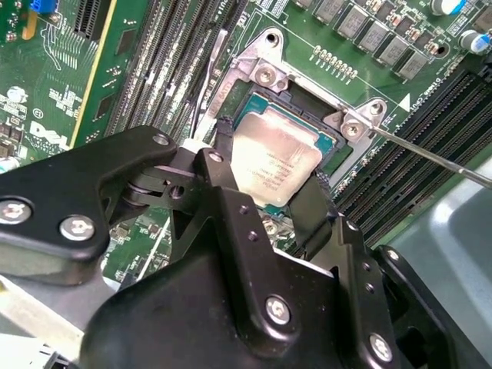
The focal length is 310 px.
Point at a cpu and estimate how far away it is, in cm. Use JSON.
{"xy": [273, 163], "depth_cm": 14.4}
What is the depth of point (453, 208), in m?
0.16
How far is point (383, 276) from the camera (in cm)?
10.6
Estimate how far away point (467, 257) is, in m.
0.14
